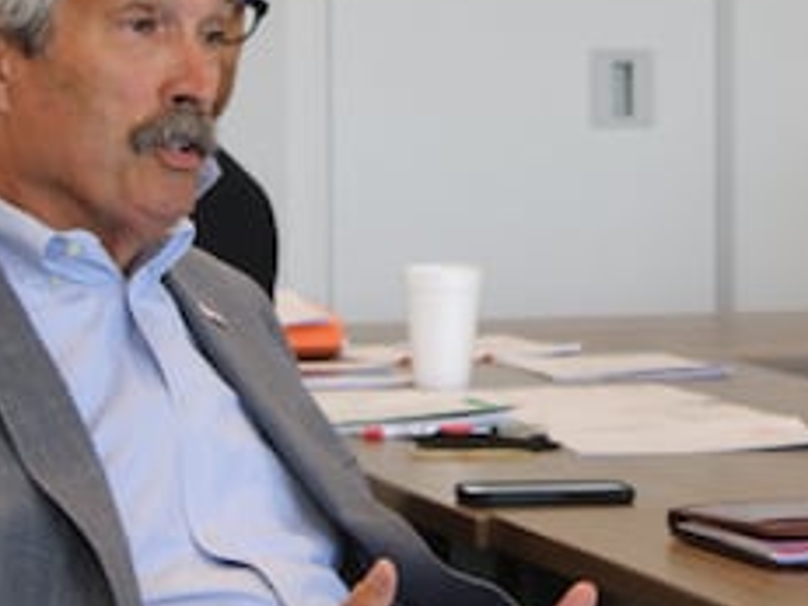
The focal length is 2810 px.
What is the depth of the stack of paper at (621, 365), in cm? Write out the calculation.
Opposite edges: (509, 368), (720, 367)
Actual span ≈ 25.8 cm
Span in pixels = √((720 − 509)² + (368 − 367)²) = 211 px
Depth = focal length × actual span ÷ span in pixels = 2810 × 25.8 ÷ 211 = 343.6 cm
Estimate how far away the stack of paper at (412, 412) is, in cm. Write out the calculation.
Opposite edges: (324, 415), (510, 411)
Actual span ≈ 19.9 cm
Span in pixels = √((510 − 324)² + (415 − 411)²) = 186 px
Depth = focal length × actual span ÷ span in pixels = 2810 × 19.9 ÷ 186 = 300.6 cm
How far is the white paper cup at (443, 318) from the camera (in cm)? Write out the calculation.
Opposite edges: (443, 262), (443, 390)
Actual span ≈ 14.8 cm
Span in pixels = 390 − 262 = 128 px
Depth = focal length × actual span ÷ span in pixels = 2810 × 14.8 ÷ 128 = 324.9 cm
